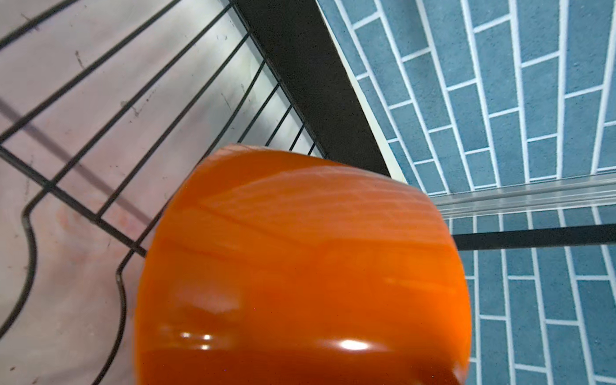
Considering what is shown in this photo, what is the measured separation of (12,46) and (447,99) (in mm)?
443

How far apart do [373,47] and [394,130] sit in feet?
0.449

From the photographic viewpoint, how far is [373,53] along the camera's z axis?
40.7 centimetres

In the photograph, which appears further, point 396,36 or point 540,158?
point 540,158

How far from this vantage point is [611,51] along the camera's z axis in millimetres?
341

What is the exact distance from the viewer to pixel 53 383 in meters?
0.112

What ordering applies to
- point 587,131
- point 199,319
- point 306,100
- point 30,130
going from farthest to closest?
point 587,131
point 306,100
point 30,130
point 199,319

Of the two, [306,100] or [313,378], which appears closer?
[313,378]

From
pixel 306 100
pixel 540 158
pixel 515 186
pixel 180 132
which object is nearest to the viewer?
pixel 180 132

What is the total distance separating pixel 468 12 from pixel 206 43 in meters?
0.295

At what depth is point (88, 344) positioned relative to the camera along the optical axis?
0.404 ft

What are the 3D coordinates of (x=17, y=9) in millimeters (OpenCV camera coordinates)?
(-116, -68, 123)

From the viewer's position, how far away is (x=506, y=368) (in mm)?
411

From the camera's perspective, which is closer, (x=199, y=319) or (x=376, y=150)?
(x=199, y=319)

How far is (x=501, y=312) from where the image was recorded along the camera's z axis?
0.453 m

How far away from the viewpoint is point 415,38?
0.379m

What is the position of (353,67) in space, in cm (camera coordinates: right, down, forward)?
(6.3, -15.9, 42.9)

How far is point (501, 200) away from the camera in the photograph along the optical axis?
0.532 m

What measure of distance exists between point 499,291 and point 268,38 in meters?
0.487

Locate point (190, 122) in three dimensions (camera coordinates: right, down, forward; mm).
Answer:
(-71, -39, 183)

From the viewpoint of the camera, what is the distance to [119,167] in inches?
5.72

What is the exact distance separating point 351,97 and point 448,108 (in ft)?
0.924
